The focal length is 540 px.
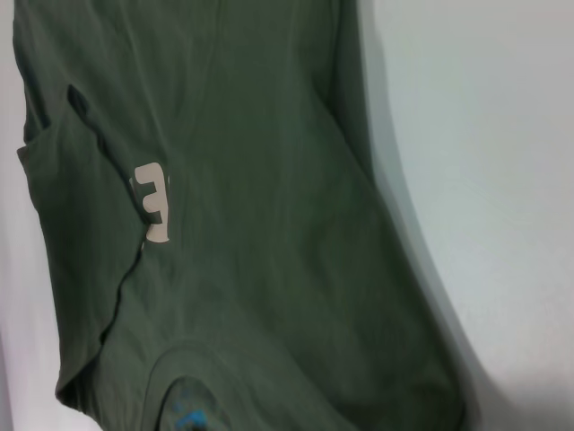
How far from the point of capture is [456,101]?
198mm

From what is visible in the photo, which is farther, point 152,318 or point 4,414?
point 4,414

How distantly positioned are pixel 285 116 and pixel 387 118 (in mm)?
54

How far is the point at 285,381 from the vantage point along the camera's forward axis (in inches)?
10.63

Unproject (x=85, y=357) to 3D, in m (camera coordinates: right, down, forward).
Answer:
(-0.182, 0.123, 0.483)

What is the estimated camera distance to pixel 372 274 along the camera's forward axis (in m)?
0.222

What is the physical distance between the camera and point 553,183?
0.579 feet

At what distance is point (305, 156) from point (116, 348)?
0.284 m

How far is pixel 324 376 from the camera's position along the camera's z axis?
0.245m

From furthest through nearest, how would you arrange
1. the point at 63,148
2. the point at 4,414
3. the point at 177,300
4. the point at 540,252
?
the point at 4,414, the point at 63,148, the point at 177,300, the point at 540,252

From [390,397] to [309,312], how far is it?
0.176 ft

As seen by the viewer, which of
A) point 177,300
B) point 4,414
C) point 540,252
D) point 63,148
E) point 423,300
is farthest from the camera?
point 4,414

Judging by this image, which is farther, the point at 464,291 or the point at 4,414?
the point at 4,414

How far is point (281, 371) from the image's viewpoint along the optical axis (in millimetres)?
272

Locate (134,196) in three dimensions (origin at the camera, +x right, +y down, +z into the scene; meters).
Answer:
(-0.114, -0.016, 0.395)

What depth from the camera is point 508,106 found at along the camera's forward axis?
0.605ft

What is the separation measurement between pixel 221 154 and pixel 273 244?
65mm

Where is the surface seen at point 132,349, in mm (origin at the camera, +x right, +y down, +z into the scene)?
(-123, 101, 422)

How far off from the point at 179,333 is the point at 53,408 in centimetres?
38.5

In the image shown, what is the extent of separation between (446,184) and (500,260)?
3.4 centimetres

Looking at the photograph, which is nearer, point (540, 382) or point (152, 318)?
point (540, 382)

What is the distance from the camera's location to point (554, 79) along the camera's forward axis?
173 millimetres

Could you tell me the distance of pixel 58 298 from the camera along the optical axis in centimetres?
50.6
